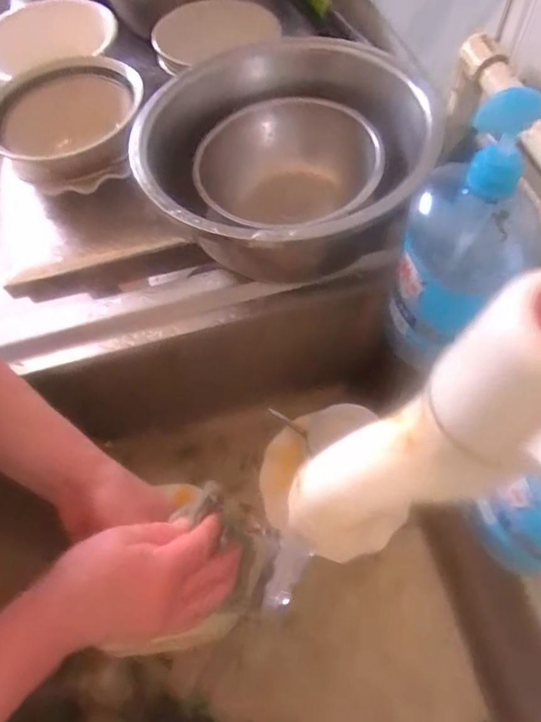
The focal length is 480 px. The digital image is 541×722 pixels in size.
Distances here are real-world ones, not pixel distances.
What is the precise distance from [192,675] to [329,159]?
26.65 inches

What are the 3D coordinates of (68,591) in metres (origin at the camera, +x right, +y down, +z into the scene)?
(-0.136, 0.155, 0.322)

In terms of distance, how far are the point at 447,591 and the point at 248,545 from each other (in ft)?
1.162

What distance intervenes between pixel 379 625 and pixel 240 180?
0.617 m

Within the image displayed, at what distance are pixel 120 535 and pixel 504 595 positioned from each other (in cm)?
50.3

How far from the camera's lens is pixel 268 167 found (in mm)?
633

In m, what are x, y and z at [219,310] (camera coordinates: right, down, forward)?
(-0.062, -0.061, 0.576)

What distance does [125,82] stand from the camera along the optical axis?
67.7cm

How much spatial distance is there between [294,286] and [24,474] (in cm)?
35.5

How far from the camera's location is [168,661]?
61.2 centimetres

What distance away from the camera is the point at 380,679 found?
589 millimetres

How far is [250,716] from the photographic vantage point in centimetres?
57.7

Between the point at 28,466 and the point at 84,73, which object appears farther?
the point at 84,73

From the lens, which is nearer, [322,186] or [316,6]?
[322,186]

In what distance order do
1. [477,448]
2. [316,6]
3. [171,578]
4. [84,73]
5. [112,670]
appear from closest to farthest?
[477,448], [171,578], [112,670], [84,73], [316,6]

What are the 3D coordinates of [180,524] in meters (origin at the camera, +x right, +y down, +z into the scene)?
(-0.074, 0.134, 0.391)

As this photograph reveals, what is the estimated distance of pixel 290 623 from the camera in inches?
24.50

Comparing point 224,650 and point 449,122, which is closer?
point 449,122

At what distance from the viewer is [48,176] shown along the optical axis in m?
0.651

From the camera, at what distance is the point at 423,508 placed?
0.650 meters

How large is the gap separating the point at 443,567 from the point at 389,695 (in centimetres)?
16.5

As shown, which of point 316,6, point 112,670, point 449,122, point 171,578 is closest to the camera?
point 171,578

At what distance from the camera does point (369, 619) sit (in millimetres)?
621
